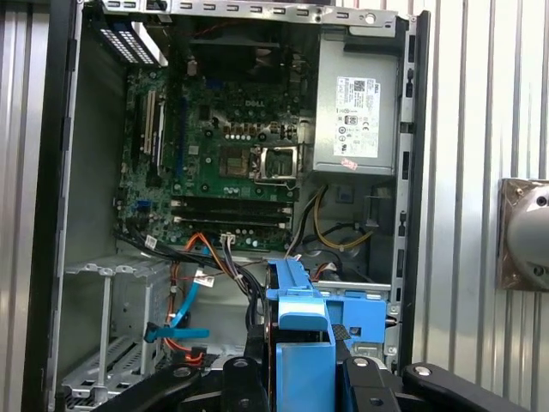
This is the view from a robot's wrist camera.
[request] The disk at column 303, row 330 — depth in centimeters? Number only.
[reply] 13.0
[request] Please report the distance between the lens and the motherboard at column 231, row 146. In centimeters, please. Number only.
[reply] 47.0
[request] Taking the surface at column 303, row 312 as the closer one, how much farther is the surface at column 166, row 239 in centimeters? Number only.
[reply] 34.1
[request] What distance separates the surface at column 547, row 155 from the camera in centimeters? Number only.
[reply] 48.9
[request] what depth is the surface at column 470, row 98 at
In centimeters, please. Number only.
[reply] 49.2
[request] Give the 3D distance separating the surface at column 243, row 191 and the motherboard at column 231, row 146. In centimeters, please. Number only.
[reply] 6.5
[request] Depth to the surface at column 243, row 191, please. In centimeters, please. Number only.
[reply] 46.9
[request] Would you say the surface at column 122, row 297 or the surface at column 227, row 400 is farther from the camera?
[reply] surface at column 122, row 297
